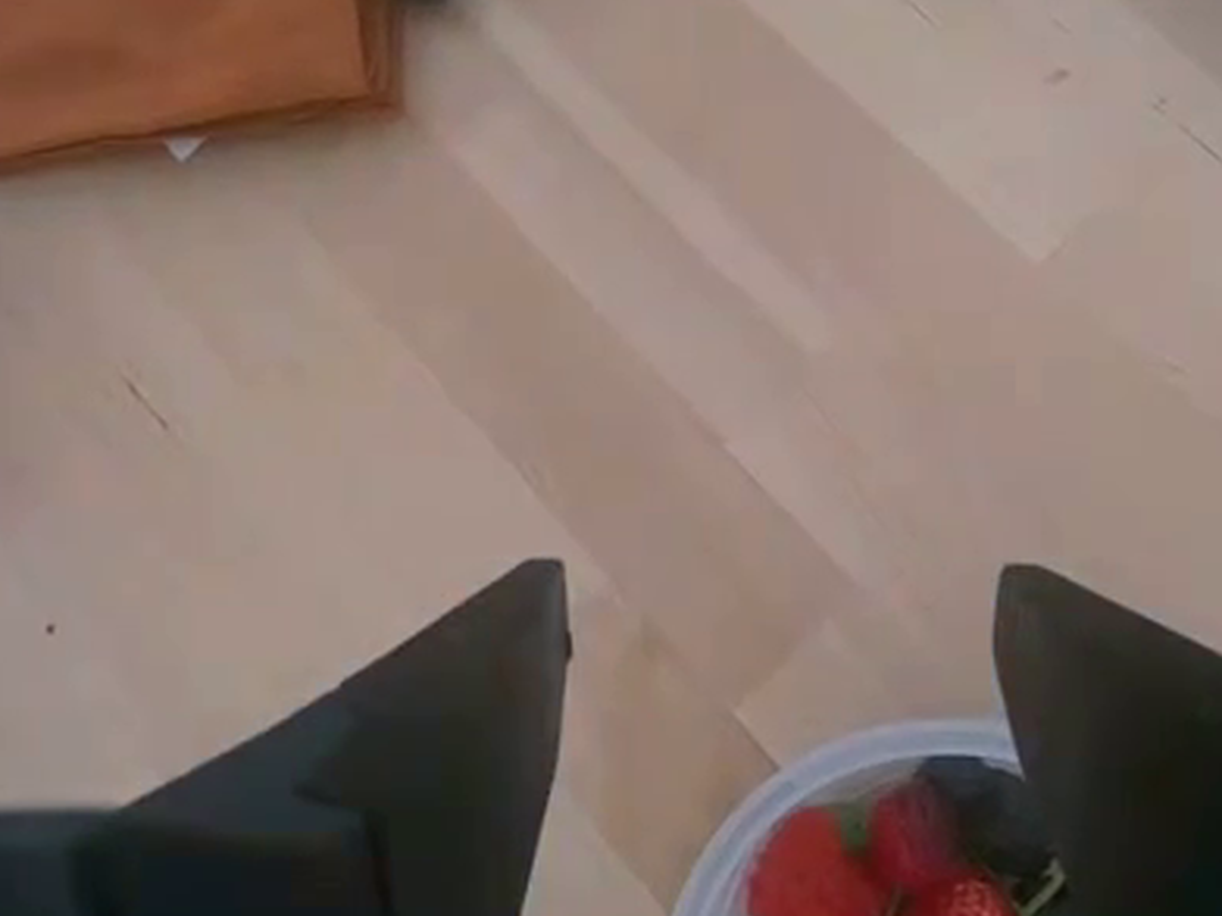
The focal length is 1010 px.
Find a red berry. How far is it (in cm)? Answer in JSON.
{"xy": [917, 855], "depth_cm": 20.6}
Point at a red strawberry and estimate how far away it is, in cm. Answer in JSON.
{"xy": [820, 901], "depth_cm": 20.8}
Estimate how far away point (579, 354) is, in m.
0.287
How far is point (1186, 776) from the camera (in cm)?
7.0
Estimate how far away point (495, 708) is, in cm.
7.9
